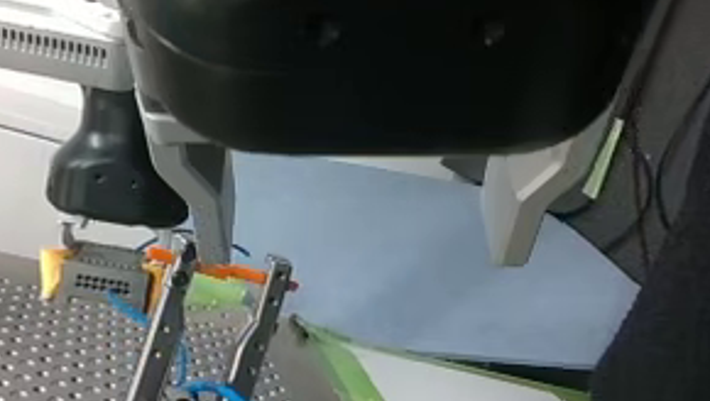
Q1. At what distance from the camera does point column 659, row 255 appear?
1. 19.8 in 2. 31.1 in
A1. 2

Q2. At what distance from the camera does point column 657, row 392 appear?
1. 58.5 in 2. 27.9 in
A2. 2

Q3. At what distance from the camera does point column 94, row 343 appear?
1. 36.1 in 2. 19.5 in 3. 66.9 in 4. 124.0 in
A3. 2

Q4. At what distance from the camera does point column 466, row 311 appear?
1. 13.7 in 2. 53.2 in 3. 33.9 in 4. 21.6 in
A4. 3

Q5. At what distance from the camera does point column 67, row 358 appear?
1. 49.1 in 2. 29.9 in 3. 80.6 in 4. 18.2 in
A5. 4

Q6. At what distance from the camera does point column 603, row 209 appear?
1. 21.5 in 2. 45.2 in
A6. 2

